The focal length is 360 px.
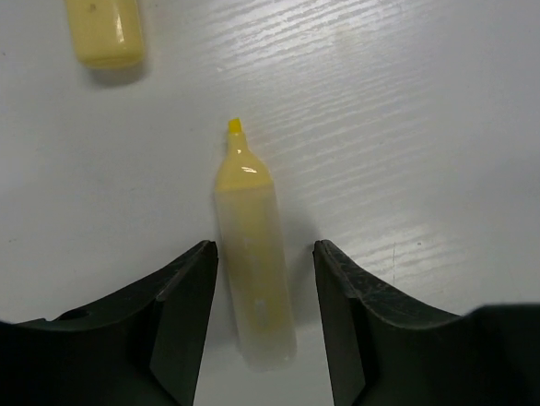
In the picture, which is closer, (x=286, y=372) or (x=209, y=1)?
(x=209, y=1)

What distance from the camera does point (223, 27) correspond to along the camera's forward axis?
0.460 ft

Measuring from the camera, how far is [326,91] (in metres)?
0.145

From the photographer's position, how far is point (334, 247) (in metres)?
0.131

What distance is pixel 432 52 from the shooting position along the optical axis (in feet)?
0.475

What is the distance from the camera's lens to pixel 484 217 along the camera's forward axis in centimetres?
15.5

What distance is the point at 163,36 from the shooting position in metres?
0.140

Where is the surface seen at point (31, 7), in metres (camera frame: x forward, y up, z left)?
(0.136, 0.073, 0.089)

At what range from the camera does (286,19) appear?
14.1cm

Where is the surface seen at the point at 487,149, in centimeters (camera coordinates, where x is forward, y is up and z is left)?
(15.1, 2.3, -9.3)

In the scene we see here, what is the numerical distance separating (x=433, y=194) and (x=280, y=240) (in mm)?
68

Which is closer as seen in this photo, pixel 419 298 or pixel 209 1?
pixel 209 1

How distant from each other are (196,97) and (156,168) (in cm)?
3.3

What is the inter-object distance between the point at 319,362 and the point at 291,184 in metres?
0.081

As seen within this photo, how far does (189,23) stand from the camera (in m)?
0.139

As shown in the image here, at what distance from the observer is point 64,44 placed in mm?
139

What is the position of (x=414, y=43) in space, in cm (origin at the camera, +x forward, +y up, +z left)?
(14.4, 6.4, -5.8)

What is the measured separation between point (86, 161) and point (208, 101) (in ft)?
0.179

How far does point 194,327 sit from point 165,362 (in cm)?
3.0

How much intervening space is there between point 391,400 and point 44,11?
0.168m
